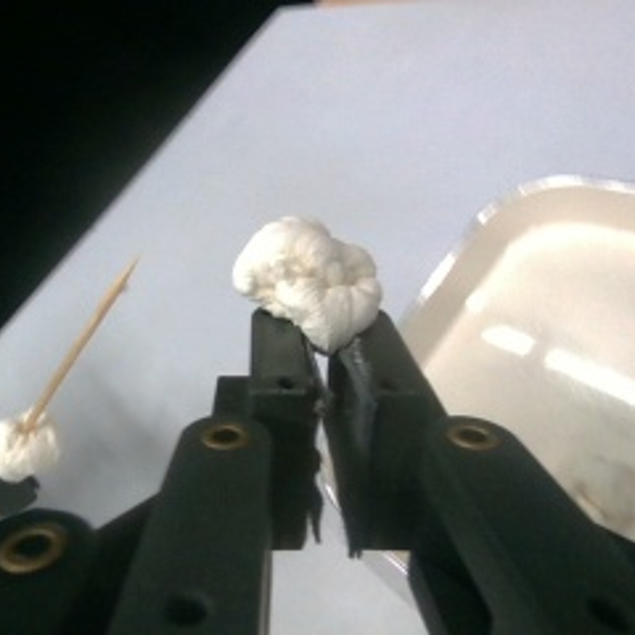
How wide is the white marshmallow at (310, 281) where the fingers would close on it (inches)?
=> Approximately 0.7in.
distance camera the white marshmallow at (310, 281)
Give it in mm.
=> The camera is 101mm from the white marshmallow at (310, 281).
